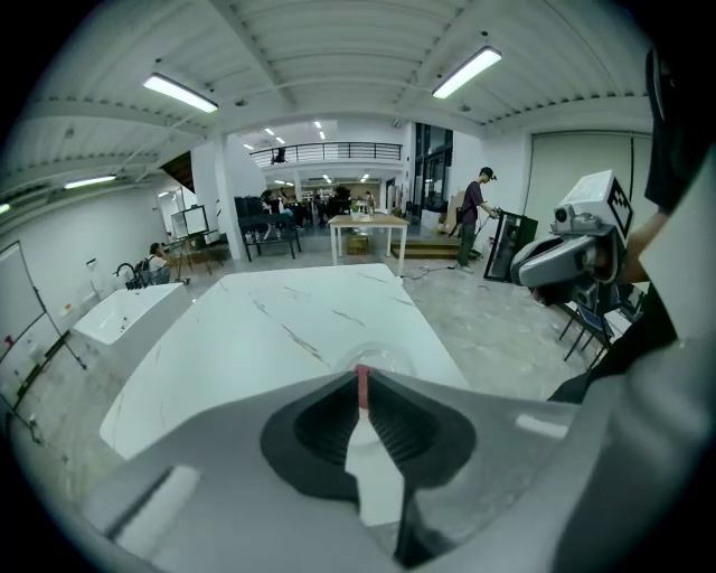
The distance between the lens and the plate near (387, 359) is 29.3 cm.
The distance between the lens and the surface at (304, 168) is 431.3 cm.
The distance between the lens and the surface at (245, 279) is 60.8 cm.
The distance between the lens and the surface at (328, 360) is 29.4 cm.
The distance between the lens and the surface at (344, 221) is 211.6 cm.
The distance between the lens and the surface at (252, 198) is 371.0 cm.
